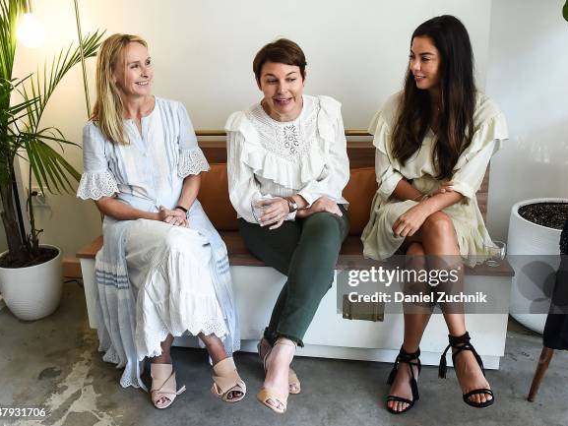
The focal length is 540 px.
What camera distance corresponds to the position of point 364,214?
228cm

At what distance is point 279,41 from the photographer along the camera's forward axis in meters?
1.95

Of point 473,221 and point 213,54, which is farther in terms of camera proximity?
point 213,54

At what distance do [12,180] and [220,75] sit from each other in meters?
1.08

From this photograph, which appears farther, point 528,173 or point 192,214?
point 528,173

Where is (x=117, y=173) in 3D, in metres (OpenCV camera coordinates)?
(-0.64, -0.15, 2.07)

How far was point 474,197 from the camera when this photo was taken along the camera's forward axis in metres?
2.01

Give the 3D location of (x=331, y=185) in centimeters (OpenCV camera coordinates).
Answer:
(18, -11, 209)

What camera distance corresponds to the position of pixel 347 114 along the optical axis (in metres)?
2.54

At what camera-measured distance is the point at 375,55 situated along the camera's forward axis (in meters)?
2.43

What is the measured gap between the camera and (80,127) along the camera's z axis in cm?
275

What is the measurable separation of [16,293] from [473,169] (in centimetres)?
205

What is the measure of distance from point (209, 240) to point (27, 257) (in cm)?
111

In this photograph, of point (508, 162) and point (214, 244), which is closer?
point (214, 244)

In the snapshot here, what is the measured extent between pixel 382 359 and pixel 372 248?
0.46m

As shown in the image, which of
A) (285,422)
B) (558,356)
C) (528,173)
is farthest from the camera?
(528,173)

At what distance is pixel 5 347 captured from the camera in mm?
2362

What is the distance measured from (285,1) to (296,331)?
151 centimetres

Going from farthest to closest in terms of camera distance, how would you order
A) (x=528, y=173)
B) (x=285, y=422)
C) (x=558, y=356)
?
(x=528, y=173) → (x=558, y=356) → (x=285, y=422)

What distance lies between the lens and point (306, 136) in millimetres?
2088

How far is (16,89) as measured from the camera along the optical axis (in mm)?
2703

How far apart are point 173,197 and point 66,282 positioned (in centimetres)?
119

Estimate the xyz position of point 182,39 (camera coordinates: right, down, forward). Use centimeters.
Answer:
(-48, -81, 255)
